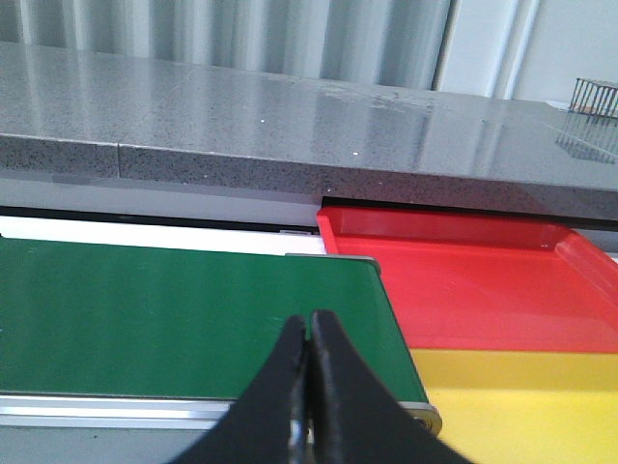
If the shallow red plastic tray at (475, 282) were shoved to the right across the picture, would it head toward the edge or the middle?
the edge
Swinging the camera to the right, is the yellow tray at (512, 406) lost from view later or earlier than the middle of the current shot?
later
